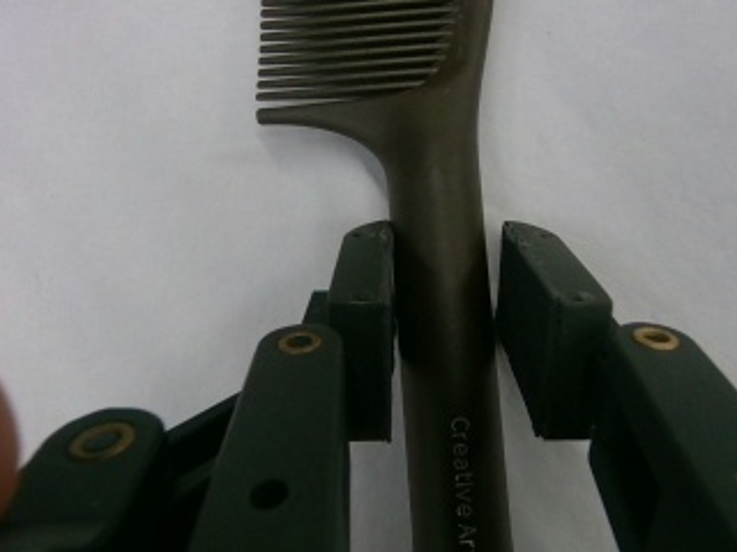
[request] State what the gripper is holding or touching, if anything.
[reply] The gripper's jaws are around the handle of a dark comb, with the left jaw appearing to touch it.
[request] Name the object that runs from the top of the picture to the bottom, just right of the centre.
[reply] A dark comb
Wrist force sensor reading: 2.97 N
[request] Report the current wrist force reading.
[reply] 2.97 N
[request] Judging by depth only, is the surface at (489, 281) nearer to the viewer than the surface at (643, 350)? Write 1 for yes and 0 for no.
[reply] 0
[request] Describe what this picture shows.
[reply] A dark comb with lettering on its handle lies on a white surface between the two black jaws of a gripper.
[request] Pick the nearer of the surface at (226, 226) and the comb at (438, 173). Reply in plain English.
[reply] The comb at (438, 173), by the look of it.
[request] In this picture, how far from the camera is the surface at (574, 228)? Reply in plain English.
[reply] It's about 10.7 cm away.
[request] What's the depth of the surface at (473, 155) in this frame? Reply in plain English.
[reply] 9.4 cm or so.
